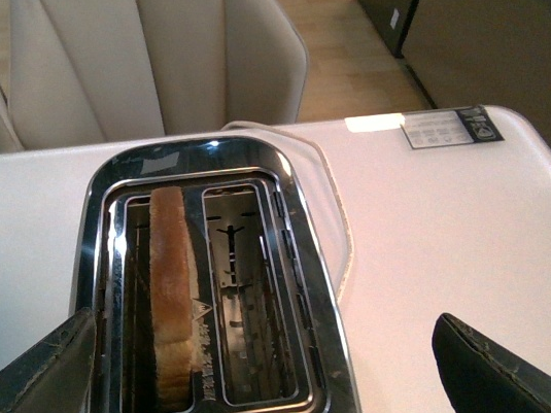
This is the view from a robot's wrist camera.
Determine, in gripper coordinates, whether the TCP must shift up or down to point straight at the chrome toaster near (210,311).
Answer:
It's down in the gripper's frame.
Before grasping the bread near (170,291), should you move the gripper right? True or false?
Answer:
false
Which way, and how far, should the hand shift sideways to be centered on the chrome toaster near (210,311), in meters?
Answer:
About 0.019 m to the left.
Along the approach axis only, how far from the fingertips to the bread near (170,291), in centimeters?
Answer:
About 8.1 cm along the axis.
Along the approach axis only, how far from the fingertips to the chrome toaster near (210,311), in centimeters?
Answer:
Still 10.2 cm.
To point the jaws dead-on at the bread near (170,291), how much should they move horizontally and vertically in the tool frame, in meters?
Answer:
Move 0.037 m to the left and 0.054 m down.
